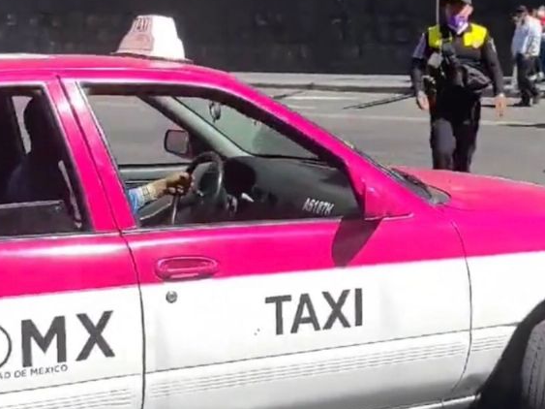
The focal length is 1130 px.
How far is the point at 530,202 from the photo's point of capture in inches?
166

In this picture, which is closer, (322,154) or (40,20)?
(322,154)

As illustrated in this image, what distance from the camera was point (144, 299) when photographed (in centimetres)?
335

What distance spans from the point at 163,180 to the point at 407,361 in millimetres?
1146

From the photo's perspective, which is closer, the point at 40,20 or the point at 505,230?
the point at 505,230

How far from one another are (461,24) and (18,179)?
5004mm

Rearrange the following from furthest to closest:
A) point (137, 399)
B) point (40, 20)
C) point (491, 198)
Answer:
point (40, 20)
point (491, 198)
point (137, 399)

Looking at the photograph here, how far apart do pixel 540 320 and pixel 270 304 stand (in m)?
1.06

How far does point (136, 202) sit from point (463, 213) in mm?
1156

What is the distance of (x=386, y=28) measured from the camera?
25.4m

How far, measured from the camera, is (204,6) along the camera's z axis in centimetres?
2743

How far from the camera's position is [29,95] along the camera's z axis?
11.6 ft

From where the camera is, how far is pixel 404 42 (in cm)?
2527

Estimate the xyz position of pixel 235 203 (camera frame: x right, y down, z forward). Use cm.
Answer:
(-13, -1, 405)

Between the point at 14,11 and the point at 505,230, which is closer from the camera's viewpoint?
the point at 505,230

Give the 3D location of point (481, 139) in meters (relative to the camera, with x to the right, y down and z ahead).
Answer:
(2.72, -0.85, 14.79)

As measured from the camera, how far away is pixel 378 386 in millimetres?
3775

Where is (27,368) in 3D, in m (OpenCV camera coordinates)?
(-0.69, 0.46, 3.19)

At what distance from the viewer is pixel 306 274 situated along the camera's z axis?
141 inches

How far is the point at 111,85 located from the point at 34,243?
61cm

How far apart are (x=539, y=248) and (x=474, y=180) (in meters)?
0.71

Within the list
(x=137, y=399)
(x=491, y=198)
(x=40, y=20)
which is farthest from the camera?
(x=40, y=20)

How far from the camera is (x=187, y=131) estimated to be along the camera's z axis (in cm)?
468
